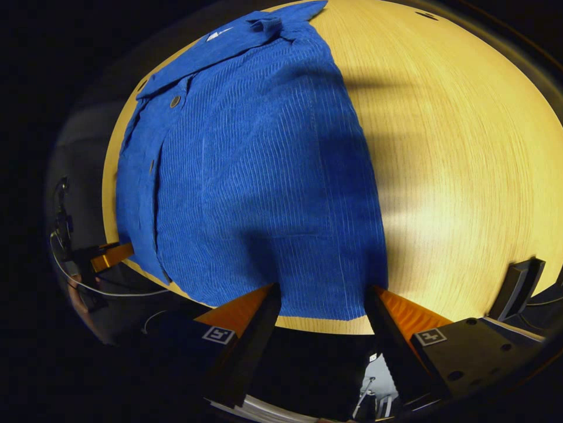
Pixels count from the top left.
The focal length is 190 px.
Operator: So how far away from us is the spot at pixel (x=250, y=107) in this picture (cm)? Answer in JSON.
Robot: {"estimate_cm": 14.2}
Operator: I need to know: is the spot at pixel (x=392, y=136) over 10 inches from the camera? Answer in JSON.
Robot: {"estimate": false}
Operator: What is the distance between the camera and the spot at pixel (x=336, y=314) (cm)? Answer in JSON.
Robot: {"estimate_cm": 12.5}
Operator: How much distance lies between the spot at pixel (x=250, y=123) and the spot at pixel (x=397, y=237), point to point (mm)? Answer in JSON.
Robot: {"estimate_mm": 152}
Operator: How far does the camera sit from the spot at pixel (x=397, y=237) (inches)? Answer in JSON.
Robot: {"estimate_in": 4.2}
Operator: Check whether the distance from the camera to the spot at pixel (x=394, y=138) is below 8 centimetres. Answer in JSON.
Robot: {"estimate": false}
